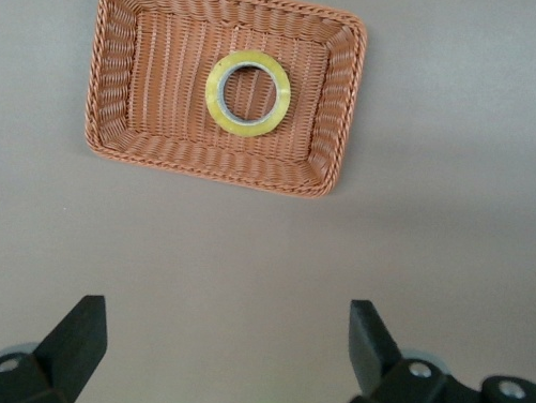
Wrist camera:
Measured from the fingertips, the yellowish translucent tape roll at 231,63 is 16.6 in away.
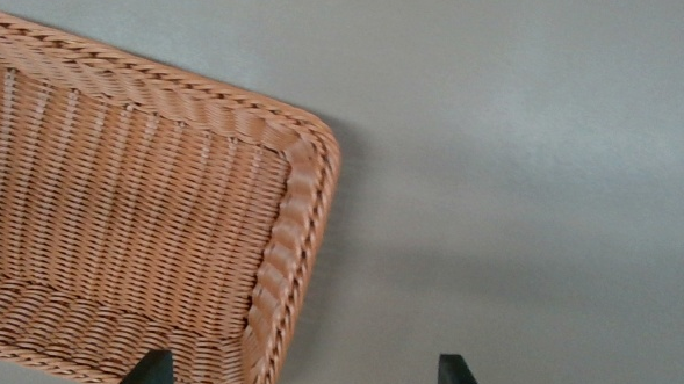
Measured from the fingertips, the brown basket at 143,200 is 10.3 in away.
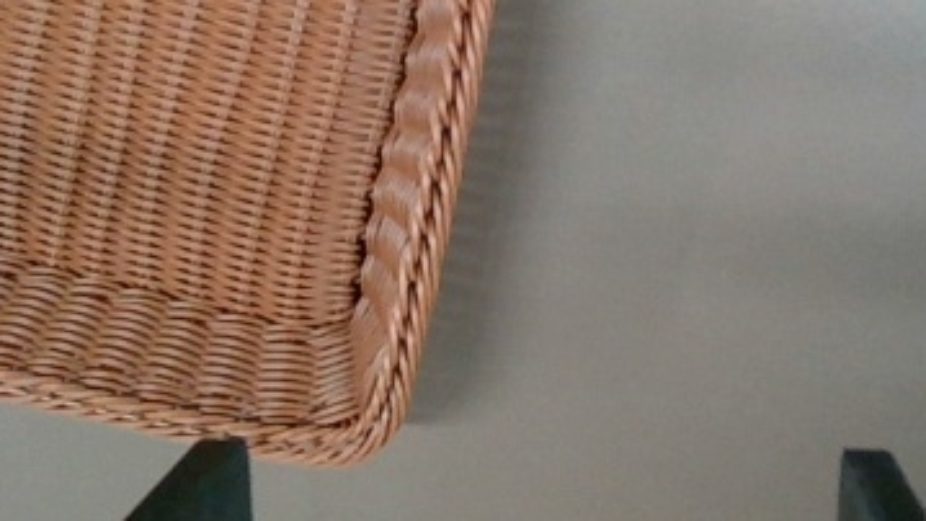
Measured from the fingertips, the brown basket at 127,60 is 13.8 in away.
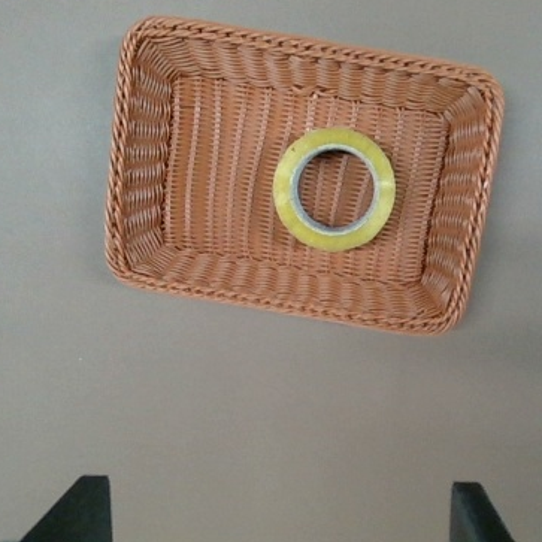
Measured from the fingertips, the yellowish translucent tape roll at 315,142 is 16.2 in away.
